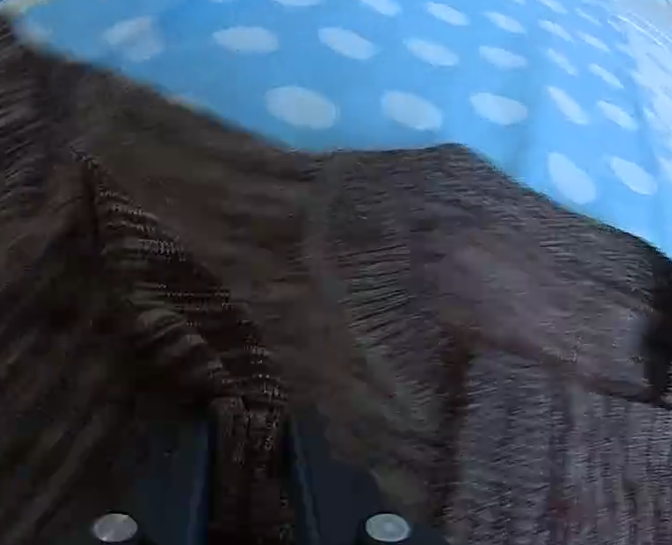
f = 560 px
Question: Quick one: depth of the point at x=180, y=481? A rough figure will do. Don't use digits.
Answer: Eight centimetres.

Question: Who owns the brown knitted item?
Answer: Can't tell from the photo

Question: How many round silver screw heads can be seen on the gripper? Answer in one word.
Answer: Two

Question: Okay, the garment at x=247, y=379 versus the point at x=499, y=254: which one's closer to the camera?
Answer: The garment at x=247, y=379.

Question: Depth check: is the point at x=669, y=450 in front of the point at x=60, y=309 from the camera's point of view?
Answer: No.

Question: How far does the camera sit from the point at x=163, y=92? A rough figure will do. Don't use digits.
Answer: Twenty centimetres.

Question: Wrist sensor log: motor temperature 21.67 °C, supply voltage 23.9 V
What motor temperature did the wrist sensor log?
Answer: The motor temperature was logged as 21.67 °C.

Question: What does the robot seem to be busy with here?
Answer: Handling a piece of clothing

